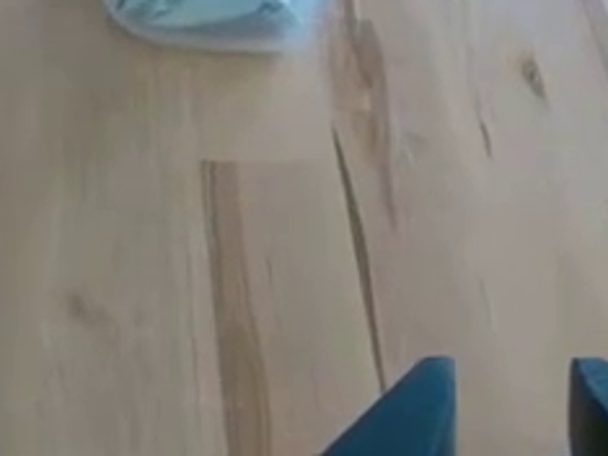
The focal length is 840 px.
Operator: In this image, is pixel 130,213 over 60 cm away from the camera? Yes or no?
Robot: no
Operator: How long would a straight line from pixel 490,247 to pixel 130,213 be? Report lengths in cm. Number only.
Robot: 11.2
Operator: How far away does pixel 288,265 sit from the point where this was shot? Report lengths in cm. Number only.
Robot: 25.3
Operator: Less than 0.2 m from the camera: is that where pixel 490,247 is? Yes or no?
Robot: no
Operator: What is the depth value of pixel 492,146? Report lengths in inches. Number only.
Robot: 11.6
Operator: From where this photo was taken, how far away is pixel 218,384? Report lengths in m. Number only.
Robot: 0.231
